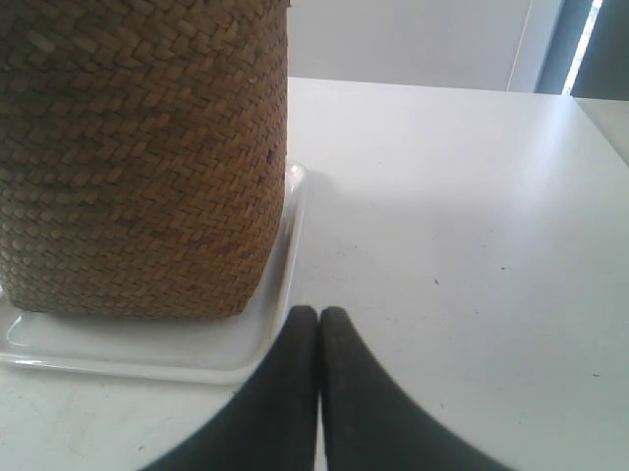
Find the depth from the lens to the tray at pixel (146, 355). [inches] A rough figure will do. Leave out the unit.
12
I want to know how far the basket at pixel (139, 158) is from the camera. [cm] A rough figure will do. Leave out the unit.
23
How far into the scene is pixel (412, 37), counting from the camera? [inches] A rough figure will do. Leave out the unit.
35
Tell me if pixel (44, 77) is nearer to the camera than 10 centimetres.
no
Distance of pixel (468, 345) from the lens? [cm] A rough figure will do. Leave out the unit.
33
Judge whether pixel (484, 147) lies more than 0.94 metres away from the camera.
no
